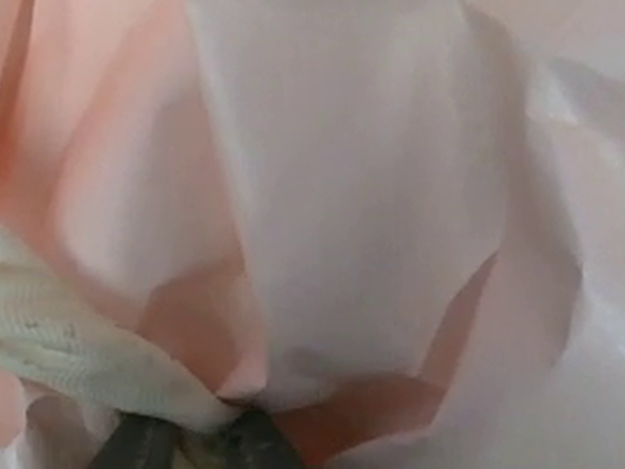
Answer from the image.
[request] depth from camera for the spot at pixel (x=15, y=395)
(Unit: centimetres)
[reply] approx. 13.7 cm
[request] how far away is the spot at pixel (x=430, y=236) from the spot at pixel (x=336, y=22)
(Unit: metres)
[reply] approx. 0.028 m
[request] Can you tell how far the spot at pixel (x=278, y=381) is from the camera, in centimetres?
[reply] approx. 12.9 cm
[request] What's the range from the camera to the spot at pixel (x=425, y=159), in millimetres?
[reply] approx. 125 mm
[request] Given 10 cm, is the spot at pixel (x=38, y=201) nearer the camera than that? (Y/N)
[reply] N
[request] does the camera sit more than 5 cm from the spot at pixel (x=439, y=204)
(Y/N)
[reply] Y
